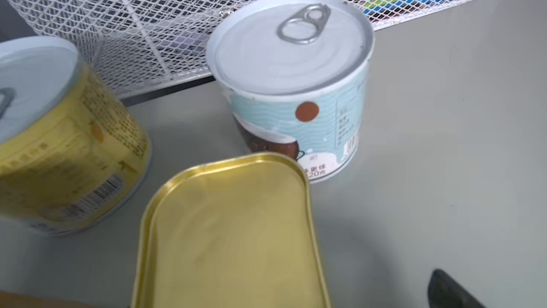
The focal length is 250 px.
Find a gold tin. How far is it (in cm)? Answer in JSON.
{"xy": [232, 302], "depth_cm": 6.8}
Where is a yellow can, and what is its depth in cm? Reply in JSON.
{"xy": [48, 148], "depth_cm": 10.2}
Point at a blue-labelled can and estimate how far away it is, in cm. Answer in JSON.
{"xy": [289, 50], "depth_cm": 11.1}
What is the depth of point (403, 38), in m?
0.20
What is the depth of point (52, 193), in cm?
11.1
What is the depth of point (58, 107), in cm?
10.2
